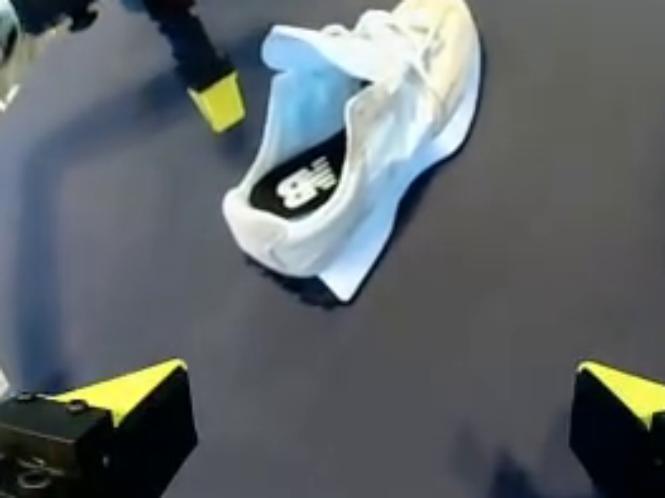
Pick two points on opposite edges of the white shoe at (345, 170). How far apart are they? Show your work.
Actual size: about 20.6 cm
Endpoints: (318, 275), (386, 13)
Apparent size = sqrt((386 - 318)^2 + (275 - 13)^2) = 271 px
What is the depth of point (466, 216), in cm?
41.3
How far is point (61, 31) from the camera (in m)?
0.84
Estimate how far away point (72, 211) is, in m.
0.60
